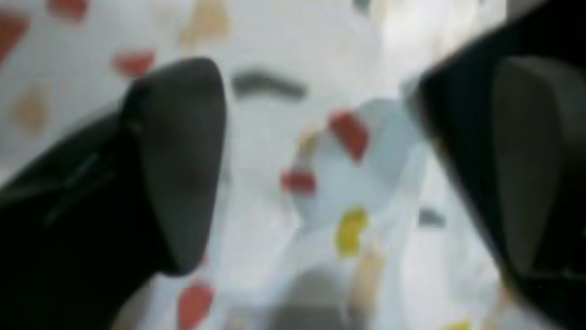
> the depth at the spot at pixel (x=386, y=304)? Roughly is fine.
Approximately 14 cm
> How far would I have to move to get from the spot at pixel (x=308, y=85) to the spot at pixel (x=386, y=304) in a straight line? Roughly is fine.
Approximately 6 cm
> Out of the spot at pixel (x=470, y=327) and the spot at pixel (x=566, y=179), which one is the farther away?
The spot at pixel (x=470, y=327)
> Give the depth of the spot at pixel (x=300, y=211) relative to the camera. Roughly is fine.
Approximately 14 cm
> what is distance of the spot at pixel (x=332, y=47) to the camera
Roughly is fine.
Approximately 14 cm
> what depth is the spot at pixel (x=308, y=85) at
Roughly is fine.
Approximately 14 cm
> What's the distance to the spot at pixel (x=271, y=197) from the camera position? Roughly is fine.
Approximately 14 cm
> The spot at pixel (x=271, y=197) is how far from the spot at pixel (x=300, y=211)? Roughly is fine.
Approximately 1 cm
